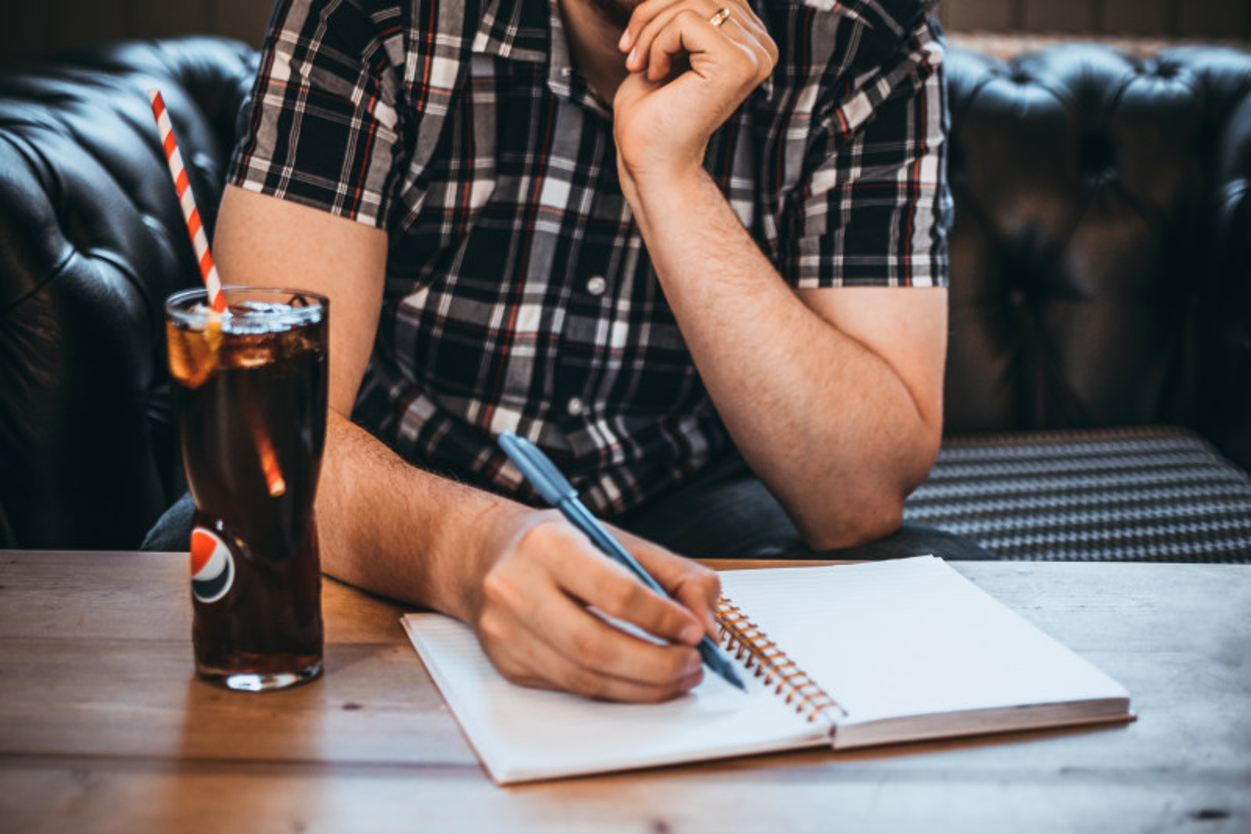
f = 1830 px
The depth of the spiral notebook is 708 millimeters.
Setting the cola drink against the pen clip, the bigger one is the cola drink.
The estimated depth of the red and white striped straw from the camera is 723 millimeters.
